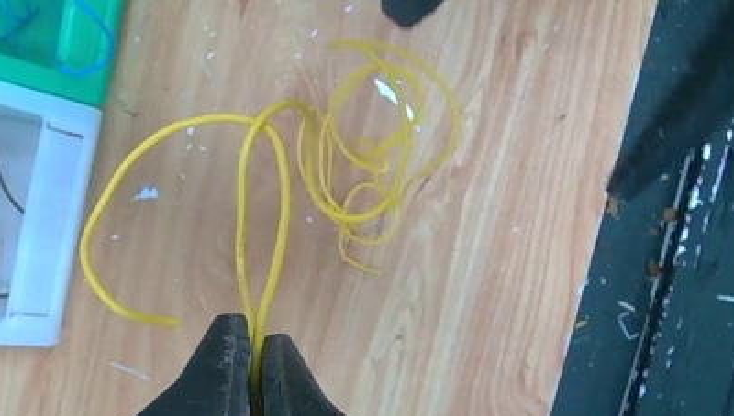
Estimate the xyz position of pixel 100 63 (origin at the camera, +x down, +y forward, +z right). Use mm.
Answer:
(-70, 370, -128)

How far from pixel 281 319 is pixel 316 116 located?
10.6cm

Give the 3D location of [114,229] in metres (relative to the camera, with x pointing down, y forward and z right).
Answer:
(0.012, 0.405, -0.134)

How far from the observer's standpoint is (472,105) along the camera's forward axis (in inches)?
16.14

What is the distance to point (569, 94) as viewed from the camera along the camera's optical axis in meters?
0.411

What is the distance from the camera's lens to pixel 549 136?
0.410 metres

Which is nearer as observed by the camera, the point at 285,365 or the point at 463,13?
the point at 285,365

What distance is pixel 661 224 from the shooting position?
420 millimetres

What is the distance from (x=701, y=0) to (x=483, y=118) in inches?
4.78

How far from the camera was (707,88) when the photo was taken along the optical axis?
118mm

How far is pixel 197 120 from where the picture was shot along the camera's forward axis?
406 mm

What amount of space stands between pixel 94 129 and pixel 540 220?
22.5 cm

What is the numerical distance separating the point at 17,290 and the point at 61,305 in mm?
24

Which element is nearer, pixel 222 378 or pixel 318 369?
pixel 222 378

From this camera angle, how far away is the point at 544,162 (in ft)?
1.342

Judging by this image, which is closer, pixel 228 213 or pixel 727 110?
pixel 727 110

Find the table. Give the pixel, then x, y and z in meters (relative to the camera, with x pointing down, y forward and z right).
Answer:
(496,272), at (0.032, 0.406, 0.063)

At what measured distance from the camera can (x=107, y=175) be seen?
0.406 metres

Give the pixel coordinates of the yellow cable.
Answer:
[274,180]
